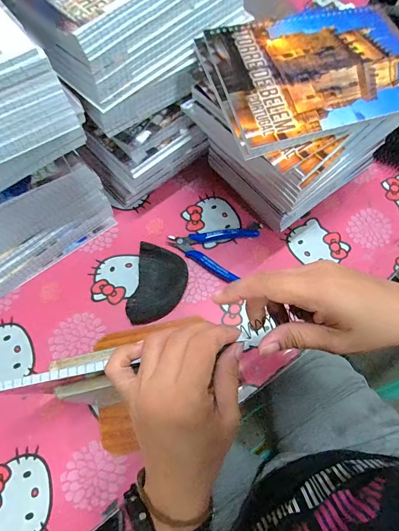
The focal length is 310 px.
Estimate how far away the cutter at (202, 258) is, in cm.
42.3
